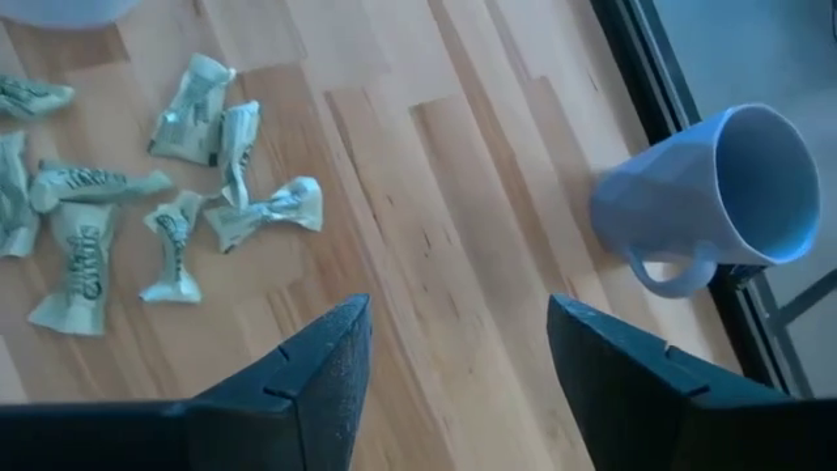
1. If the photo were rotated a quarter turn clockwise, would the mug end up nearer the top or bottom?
bottom
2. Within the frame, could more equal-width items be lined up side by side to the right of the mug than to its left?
no
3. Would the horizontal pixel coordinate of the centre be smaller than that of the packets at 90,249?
no
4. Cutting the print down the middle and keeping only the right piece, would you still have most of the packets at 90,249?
no
